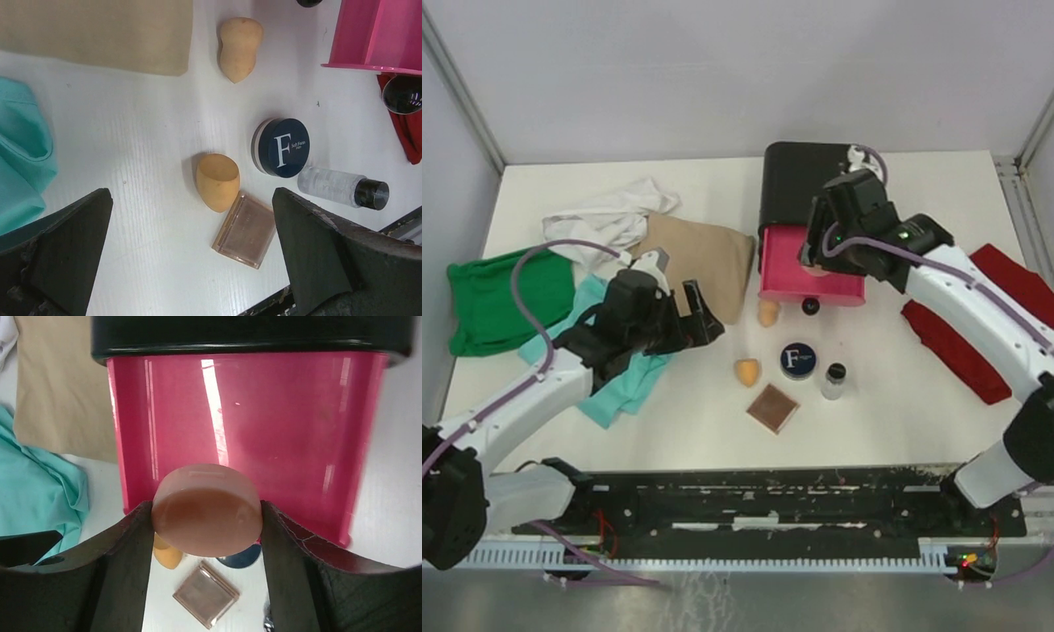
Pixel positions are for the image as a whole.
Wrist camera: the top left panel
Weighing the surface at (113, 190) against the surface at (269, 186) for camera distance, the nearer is the surface at (113, 190).
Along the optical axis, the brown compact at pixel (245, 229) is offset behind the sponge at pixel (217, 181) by 6.1 cm.
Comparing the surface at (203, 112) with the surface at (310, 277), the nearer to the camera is the surface at (310, 277).
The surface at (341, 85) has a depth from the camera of 38.4 cm.
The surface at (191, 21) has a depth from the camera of 23.1 cm.
